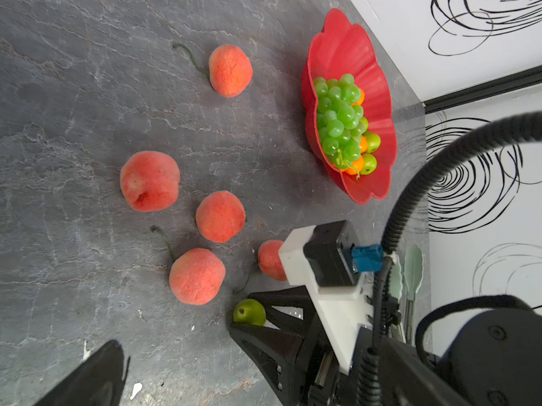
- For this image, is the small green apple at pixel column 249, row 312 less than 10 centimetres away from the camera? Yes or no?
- No.
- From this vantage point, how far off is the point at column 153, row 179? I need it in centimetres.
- 18 centimetres.
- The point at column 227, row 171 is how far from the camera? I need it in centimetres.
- 28 centimetres.
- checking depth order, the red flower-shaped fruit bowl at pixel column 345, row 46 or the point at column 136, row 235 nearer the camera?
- The point at column 136, row 235.
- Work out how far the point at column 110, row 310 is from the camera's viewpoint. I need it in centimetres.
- 19 centimetres.
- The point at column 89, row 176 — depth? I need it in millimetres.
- 184 millimetres.
